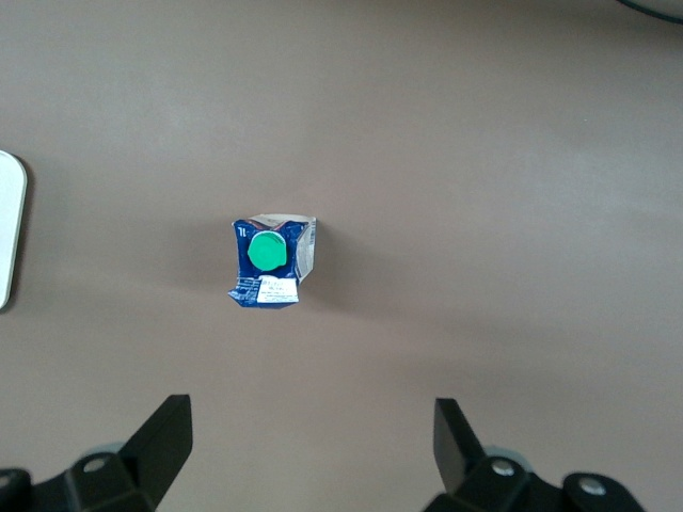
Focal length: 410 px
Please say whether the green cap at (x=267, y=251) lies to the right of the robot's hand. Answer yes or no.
No.
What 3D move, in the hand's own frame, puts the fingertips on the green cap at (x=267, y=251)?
Left 5.3 cm, up 4.3 cm, forward 19.5 cm.
